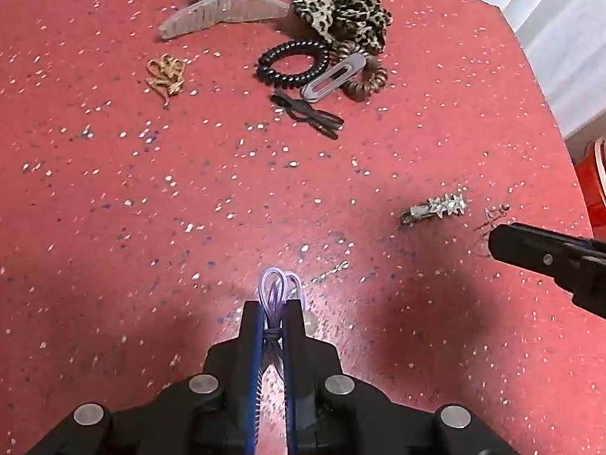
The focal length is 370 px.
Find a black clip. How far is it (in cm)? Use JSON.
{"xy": [298, 109], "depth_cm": 26.1}
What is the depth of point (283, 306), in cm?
12.2
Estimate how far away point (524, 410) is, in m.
0.22
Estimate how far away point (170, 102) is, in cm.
24.4
